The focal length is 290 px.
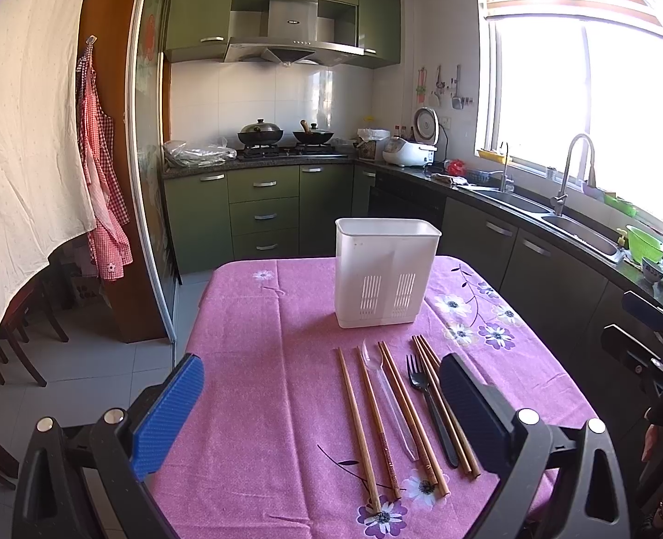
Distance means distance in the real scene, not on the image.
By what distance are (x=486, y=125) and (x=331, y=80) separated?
1.34 meters

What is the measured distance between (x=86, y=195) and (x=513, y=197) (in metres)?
1.96

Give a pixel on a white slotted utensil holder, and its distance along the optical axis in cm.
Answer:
(386, 273), 39.3 cm

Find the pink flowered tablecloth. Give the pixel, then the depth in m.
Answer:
[276,368], 0.357 m

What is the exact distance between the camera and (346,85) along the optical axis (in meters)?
2.12

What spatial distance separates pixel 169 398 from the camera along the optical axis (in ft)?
0.26

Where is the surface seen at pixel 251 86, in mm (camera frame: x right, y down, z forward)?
(-608, -1438, 1828)

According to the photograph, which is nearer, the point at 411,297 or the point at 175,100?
the point at 411,297

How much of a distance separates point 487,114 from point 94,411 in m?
2.76

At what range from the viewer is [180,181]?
1490 mm

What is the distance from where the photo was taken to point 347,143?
220.6 cm

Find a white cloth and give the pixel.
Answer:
[3,159]

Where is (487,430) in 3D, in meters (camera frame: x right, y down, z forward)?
(0.050, 0.050, 0.069)

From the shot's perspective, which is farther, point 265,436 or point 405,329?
point 405,329

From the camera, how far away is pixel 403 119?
2021mm

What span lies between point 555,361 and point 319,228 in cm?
182.2

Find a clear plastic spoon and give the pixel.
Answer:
(396, 411)

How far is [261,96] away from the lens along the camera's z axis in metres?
1.90

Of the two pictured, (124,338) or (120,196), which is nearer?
(120,196)

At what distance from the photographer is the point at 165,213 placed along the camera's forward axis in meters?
1.59

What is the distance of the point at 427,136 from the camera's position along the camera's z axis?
166.2cm

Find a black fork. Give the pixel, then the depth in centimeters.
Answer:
[441, 430], 27.4 centimeters
